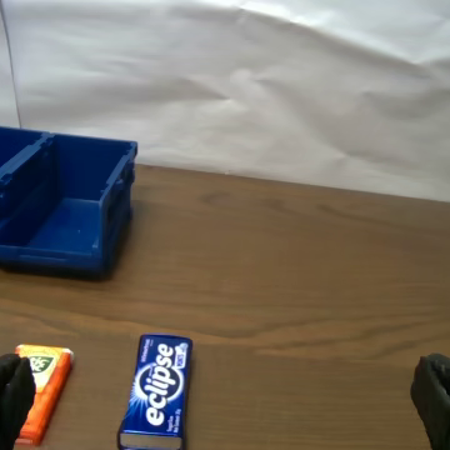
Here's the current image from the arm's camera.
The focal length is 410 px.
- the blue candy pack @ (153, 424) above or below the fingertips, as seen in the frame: below
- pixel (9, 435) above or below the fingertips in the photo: below
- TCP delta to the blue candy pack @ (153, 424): 4 cm to the left, 14 cm down, 8 cm forward
